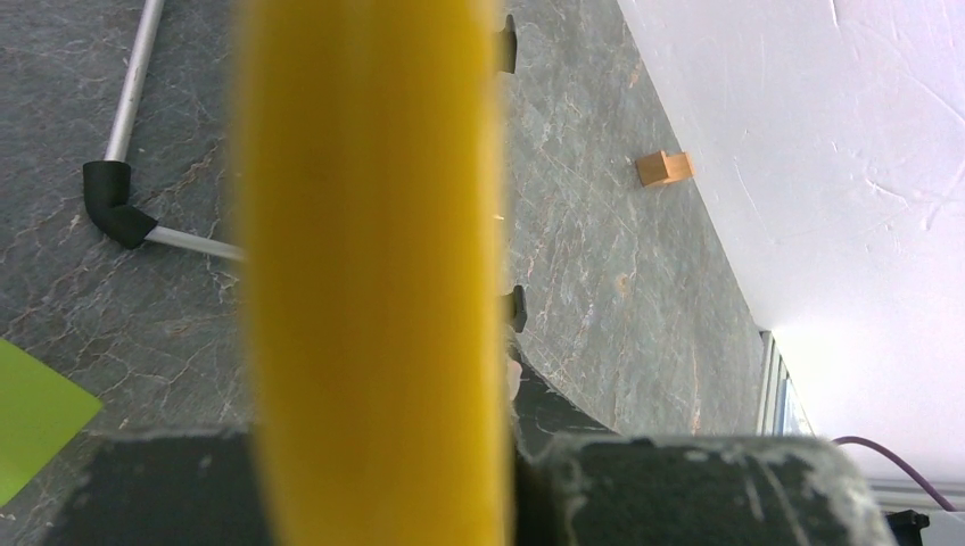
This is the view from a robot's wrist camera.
Input: How big is the gap between the gripper tips and the small wooden block located at (664, 167), in cm? Round it.
Output: 34 centimetres.
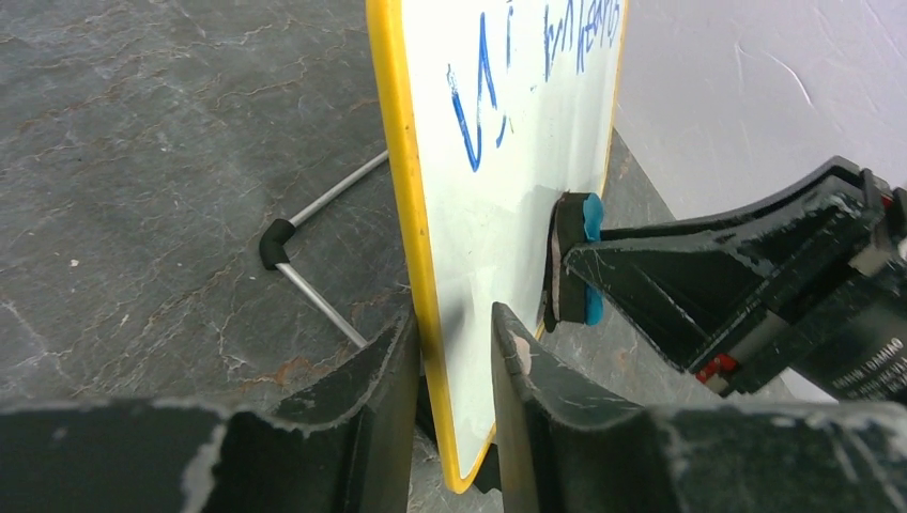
Input: How big is the gap between the gripper tips and the eraser located at (572, 219), in cm? Round it.
Output: 11 centimetres.
